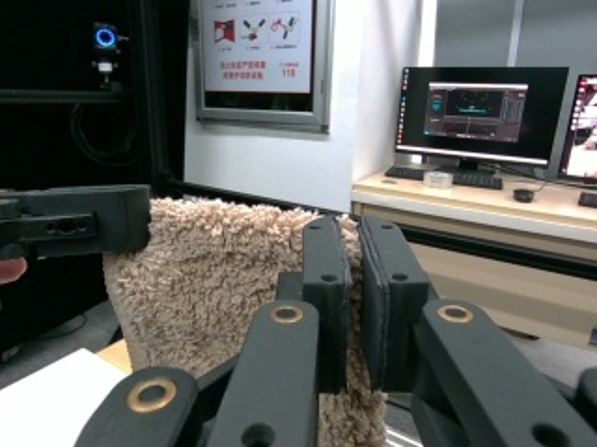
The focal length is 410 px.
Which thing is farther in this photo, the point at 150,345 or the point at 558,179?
the point at 558,179

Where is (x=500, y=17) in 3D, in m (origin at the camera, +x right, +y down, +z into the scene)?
(0.822, -0.837, 1.605)

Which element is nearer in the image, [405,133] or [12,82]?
[12,82]

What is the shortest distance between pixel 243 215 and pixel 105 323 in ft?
6.37

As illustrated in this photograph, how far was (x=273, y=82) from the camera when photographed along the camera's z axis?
151.2cm

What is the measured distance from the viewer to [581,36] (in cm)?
146.9

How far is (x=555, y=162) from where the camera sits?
4.801 feet

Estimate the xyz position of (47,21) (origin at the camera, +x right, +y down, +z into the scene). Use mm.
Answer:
(-789, -638, 1292)

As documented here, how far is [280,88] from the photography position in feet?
4.92

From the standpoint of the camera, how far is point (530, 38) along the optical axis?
155.5cm

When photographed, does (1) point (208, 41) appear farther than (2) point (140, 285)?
Yes

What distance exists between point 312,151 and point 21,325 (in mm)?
1280

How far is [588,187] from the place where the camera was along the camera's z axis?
1457mm

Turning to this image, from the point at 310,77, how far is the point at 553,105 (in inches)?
34.73

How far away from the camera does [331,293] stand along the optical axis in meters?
0.07

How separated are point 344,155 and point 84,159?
0.93 meters

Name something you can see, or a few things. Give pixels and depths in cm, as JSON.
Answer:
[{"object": "towel", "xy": [208, 280], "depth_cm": 15.7}, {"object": "desk", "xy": [515, 209], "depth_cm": 121.1}]

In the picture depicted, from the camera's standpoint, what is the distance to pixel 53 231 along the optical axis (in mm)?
147
